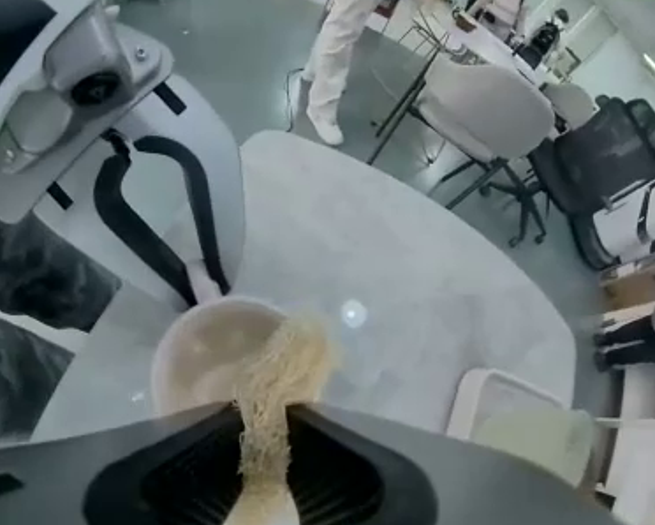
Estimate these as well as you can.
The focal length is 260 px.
Is the cup at x=205, y=351 nearer than 30 cm to the camera or not? (yes/no)
yes
For the spot at x=310, y=96 and the spot at x=192, y=310, how much farther from the camera is the first in centimeters?
Approximately 106.0 cm.
Depth-wise, the spot at x=236, y=161 or the spot at x=277, y=478: which comes first?
I'd say the spot at x=277, y=478.
Can you tell me which is farther away, the spot at x=215, y=215 or the spot at x=490, y=236?
The spot at x=490, y=236 is farther.
How far is the spot at x=136, y=356 from where the picture was taken in centimeters?
Roughly 16.7 cm.
